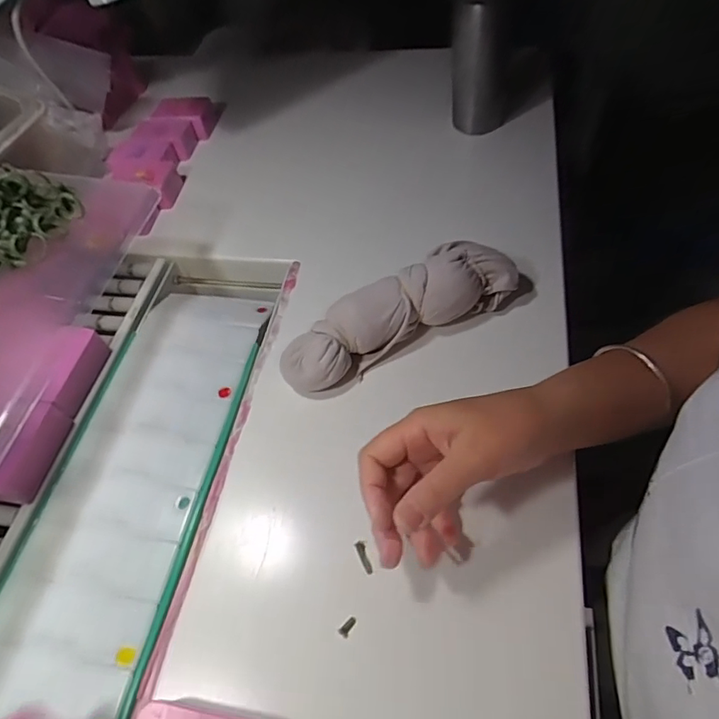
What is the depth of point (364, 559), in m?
0.336
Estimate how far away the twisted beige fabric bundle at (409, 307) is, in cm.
42.7
